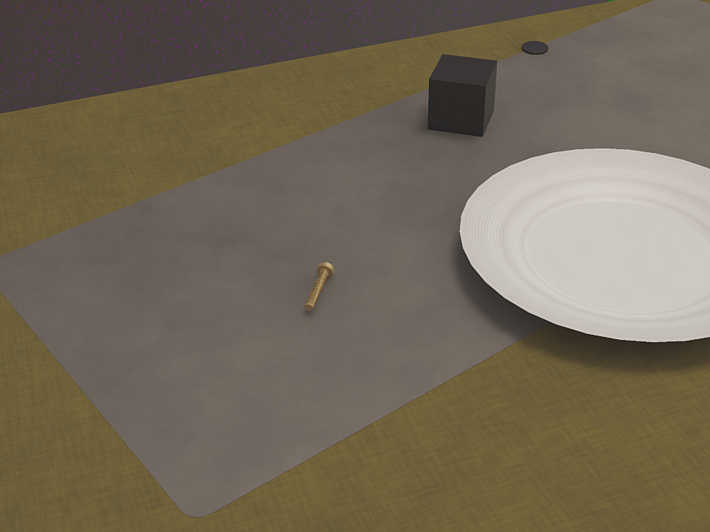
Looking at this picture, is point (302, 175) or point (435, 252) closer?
point (435, 252)

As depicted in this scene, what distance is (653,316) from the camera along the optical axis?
0.585 metres

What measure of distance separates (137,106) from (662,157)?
36.8 cm

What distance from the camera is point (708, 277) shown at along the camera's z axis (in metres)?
0.617

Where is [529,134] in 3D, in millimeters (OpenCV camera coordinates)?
(119, -90, 753)

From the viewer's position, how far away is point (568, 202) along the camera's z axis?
26.66 inches

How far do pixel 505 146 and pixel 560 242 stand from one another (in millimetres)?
118

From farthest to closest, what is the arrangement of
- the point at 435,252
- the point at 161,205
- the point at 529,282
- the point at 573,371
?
the point at 161,205 → the point at 435,252 → the point at 529,282 → the point at 573,371

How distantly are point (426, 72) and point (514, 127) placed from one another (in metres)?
0.101

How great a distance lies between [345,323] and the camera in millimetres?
597

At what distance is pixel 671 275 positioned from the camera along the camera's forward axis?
619 mm

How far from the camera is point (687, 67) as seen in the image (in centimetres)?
82.9

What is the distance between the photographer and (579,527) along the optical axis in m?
0.483

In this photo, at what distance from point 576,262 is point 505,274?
50 millimetres

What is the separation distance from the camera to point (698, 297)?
1.978 ft

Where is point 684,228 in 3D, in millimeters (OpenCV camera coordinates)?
(196, -22, 655)

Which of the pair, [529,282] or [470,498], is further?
[529,282]
